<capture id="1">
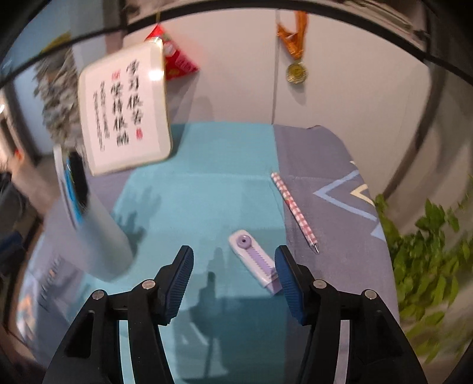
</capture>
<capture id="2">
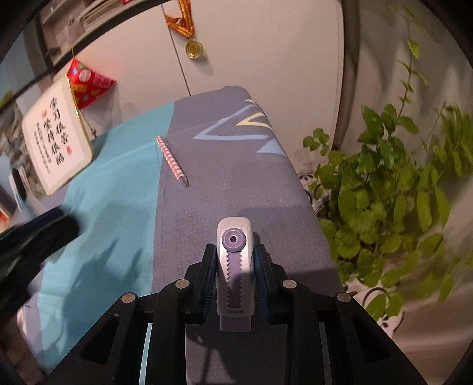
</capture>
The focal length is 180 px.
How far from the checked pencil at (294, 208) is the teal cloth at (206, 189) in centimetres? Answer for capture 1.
12.4cm
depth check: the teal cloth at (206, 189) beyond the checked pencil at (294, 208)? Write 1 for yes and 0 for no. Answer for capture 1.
1
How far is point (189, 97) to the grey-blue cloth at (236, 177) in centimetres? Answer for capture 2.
31.0cm
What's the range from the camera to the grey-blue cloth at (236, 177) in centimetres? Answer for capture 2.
19.3cm
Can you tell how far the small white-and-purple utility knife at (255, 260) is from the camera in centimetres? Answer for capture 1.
17.5cm
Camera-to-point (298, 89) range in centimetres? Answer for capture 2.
50.9cm
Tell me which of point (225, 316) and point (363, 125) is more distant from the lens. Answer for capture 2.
point (363, 125)
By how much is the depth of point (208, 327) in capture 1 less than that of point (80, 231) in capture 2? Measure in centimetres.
4.8cm
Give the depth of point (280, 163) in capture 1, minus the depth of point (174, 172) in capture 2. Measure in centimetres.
8.3cm
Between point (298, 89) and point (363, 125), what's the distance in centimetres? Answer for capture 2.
29.9cm
